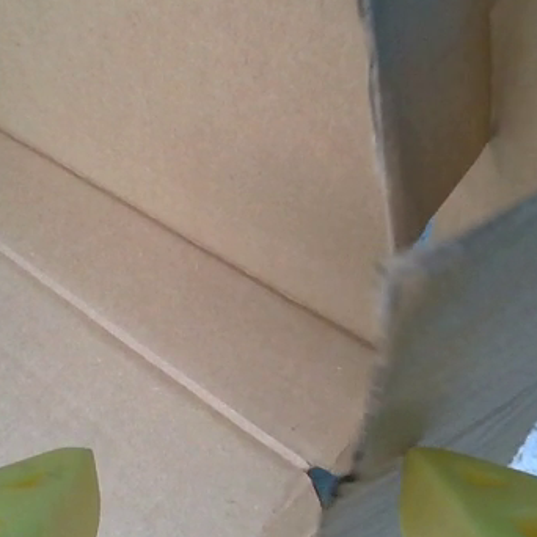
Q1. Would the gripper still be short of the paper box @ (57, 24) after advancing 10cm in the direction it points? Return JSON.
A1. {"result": true}

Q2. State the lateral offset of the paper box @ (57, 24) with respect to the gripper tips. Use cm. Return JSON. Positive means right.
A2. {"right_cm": -6.5}

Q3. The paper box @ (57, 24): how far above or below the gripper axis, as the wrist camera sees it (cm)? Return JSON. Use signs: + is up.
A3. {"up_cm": 4.9}

